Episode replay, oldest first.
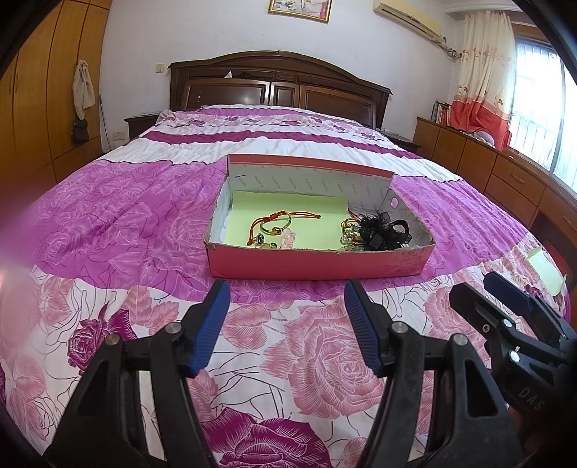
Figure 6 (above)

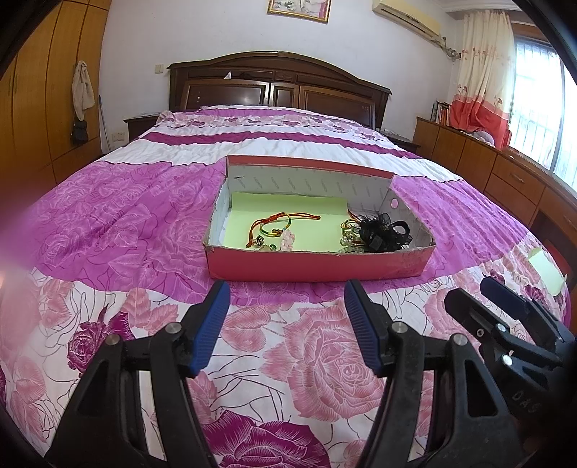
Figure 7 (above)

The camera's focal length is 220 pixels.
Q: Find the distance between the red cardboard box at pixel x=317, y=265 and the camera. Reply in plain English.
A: Estimated at 0.215 m.
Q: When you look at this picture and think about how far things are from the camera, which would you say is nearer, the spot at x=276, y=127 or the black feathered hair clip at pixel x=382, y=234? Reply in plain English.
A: That would be the black feathered hair clip at pixel x=382, y=234.
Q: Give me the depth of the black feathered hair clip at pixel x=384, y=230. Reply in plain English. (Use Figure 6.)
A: Approximately 0.261 m.
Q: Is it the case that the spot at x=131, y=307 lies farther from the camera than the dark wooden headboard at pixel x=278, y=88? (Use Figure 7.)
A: Nope
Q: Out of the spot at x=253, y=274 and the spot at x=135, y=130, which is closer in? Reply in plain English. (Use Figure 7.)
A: The spot at x=253, y=274, it seems.
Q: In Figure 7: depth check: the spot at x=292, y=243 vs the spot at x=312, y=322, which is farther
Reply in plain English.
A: It's the spot at x=292, y=243.
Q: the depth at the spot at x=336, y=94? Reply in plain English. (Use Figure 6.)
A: Maybe 1.658 m.
